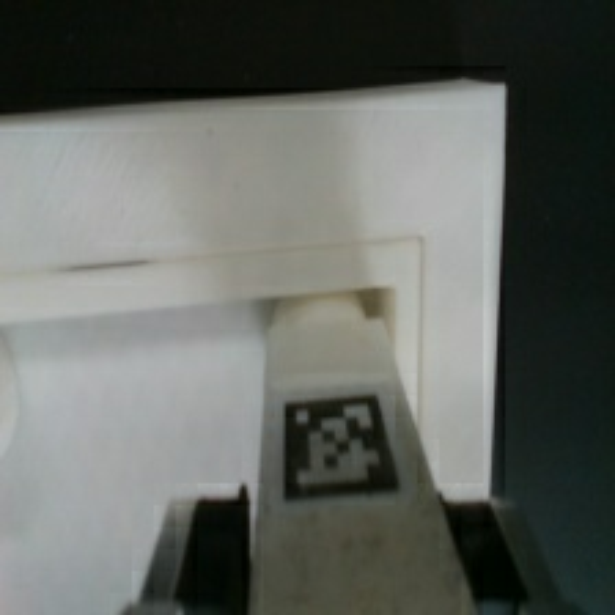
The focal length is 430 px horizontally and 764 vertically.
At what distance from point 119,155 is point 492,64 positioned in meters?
0.108

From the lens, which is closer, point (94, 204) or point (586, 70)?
point (94, 204)

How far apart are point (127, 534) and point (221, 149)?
92mm

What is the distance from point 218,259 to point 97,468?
0.237ft

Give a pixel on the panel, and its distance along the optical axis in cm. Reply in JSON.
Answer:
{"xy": [166, 193], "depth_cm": 10.8}

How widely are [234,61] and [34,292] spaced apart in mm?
64

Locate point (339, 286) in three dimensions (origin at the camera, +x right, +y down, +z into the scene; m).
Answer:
(0.007, -0.002, 0.115)

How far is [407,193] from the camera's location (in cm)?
11.1

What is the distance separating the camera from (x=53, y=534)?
152mm

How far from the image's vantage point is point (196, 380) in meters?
0.145

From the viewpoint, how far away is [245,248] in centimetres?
11.1

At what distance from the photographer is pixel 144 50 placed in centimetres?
12.8

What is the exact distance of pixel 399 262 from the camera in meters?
0.114

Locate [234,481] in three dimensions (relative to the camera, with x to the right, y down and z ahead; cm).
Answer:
(-2.7, 3.5, 15.2)

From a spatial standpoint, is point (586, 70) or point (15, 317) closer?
point (15, 317)

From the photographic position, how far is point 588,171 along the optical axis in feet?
0.463

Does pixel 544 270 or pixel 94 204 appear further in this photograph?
pixel 544 270

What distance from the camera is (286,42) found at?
0.130 meters
